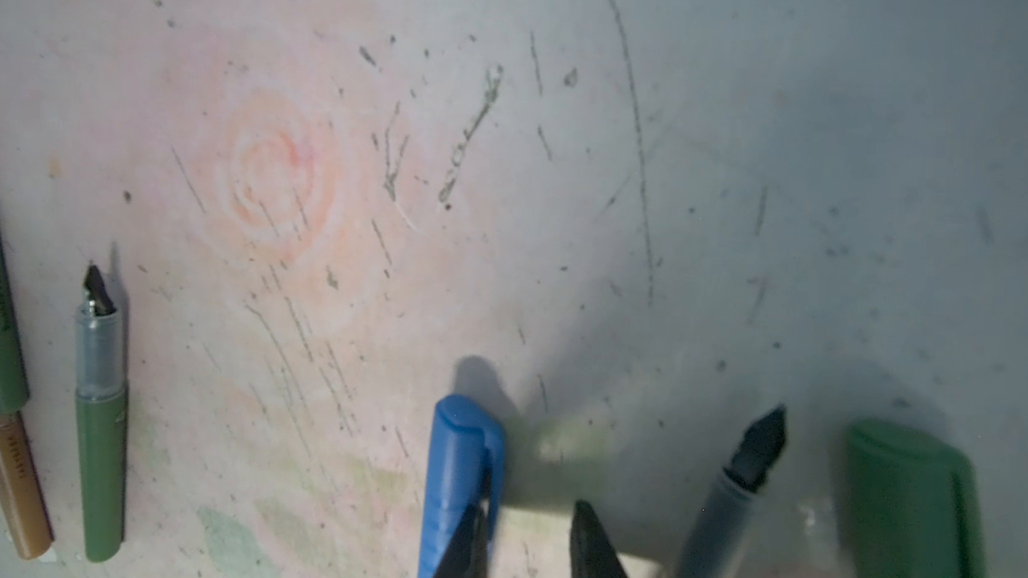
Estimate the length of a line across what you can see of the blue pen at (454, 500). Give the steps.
Actual size ≈ 1.7 cm
Edge pixels: (425, 498), (498, 505)
Apparent size = √((498 - 425)² + (505 - 498)²) = 73 px
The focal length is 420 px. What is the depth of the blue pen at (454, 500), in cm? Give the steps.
Distance = focal length · actual size / apparent size = 420 · 1.7 / 73 = 9.8 cm
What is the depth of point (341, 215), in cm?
10.0
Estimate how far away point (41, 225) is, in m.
0.141
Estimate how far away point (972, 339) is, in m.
0.065
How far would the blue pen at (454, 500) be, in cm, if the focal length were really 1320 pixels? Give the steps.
Distance = focal length · actual size / apparent size = 1320 · 1.7 / 73 = 30.7 cm
